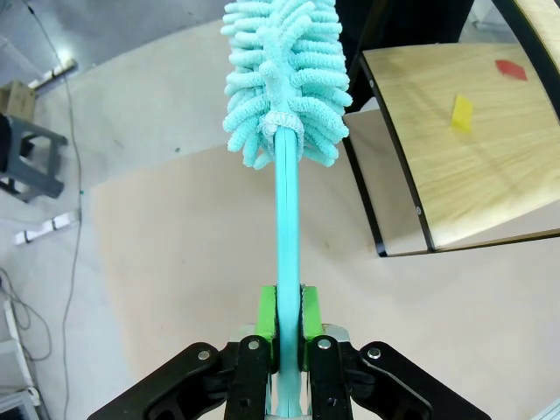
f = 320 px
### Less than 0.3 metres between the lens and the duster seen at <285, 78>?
Yep.

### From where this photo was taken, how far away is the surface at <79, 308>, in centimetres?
Depth: 123.8 centimetres.

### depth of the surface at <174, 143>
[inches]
55.1 inches.

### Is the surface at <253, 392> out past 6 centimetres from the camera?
Yep.

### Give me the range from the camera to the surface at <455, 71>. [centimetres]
It's roughly 27.5 centimetres from the lens.

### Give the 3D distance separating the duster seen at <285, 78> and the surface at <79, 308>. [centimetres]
That's roughly 154.9 centimetres.

